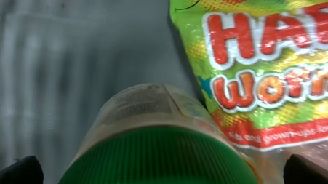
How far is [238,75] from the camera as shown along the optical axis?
9.8cm

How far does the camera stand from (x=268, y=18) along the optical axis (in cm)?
9.6

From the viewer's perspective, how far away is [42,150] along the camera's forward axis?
0.135 metres

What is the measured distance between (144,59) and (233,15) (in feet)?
0.163

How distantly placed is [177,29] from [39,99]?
0.272 ft

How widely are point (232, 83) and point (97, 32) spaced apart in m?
0.071

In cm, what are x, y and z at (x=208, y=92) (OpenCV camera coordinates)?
(2.0, 0.0, 10.6)

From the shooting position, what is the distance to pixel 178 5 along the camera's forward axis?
0.110 m

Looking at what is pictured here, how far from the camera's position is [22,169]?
8.3cm

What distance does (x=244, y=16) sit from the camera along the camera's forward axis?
9.9 centimetres

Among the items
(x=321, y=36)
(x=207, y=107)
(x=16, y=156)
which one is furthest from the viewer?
(x=16, y=156)

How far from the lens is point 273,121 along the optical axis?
0.098 m

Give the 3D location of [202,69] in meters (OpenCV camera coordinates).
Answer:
(0.017, -0.010, 0.105)

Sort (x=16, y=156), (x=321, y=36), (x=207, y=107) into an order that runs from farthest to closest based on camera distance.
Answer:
(x=16, y=156), (x=207, y=107), (x=321, y=36)

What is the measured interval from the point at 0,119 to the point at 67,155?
0.134ft

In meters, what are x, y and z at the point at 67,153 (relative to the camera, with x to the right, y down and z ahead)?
(-0.056, 0.035, 0.136)

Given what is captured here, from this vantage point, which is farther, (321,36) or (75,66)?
(75,66)

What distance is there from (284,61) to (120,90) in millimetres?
80

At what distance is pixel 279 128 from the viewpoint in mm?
98

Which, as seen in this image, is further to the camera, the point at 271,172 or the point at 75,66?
the point at 75,66

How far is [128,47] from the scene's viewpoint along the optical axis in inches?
4.83

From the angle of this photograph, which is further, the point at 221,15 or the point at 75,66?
the point at 75,66

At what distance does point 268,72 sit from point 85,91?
91 millimetres
